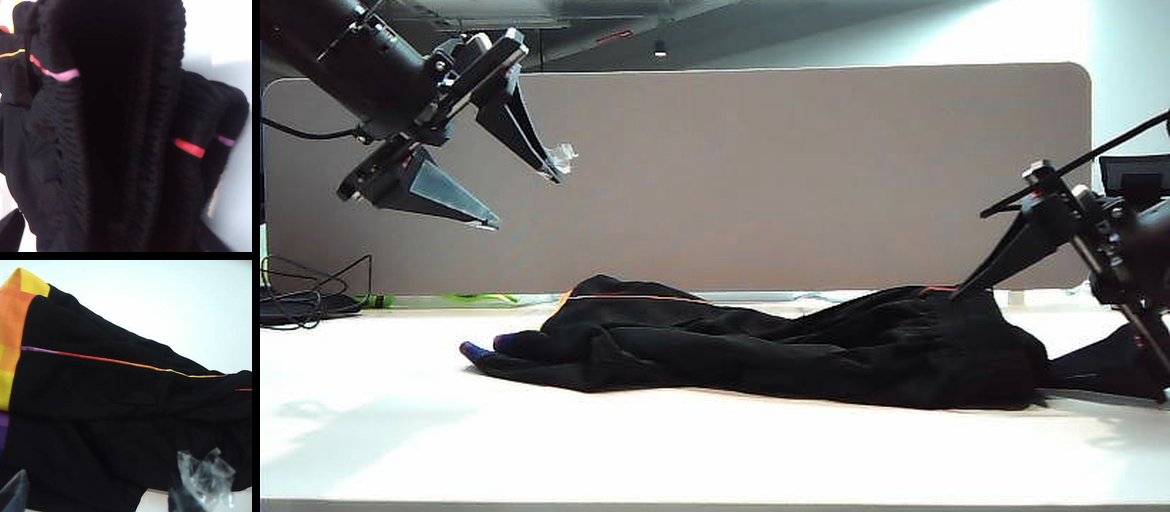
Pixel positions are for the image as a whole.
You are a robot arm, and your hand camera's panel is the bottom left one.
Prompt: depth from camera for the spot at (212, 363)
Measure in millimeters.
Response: Somewhere near 408 millimeters.

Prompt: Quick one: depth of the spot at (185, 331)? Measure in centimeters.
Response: 39.0 centimeters.

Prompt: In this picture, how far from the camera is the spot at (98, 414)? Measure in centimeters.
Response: Approximately 24.3 centimeters.

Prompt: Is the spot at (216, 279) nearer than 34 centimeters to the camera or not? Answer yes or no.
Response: no

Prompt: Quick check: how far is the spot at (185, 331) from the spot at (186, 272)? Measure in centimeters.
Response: Roughly 12.8 centimeters in a straight line.

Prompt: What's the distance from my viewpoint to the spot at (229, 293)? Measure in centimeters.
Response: Depth: 50.9 centimeters.

